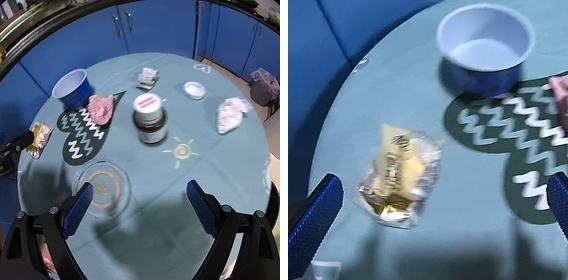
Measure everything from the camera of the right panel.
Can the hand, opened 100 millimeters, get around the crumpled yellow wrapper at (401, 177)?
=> Yes
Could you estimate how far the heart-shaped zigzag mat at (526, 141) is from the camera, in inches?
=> 8.3 inches
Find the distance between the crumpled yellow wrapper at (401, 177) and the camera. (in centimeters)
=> 17.8 centimeters
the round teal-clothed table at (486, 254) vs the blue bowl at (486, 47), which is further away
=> The blue bowl
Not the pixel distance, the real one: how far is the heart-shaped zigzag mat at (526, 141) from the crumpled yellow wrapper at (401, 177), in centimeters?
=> 11.1 centimeters
